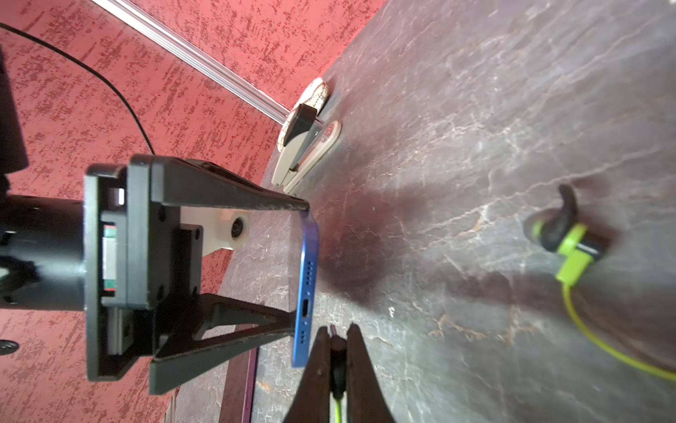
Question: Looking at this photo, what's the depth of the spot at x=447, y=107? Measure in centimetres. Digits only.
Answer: 17.9

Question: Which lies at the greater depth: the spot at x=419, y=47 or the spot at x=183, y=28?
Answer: spot at x=183, y=28

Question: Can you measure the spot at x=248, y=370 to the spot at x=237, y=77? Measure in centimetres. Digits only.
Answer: 68.4

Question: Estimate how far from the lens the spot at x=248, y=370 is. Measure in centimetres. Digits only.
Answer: 26.3

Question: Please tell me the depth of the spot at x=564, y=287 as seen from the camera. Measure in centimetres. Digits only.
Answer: 8.4

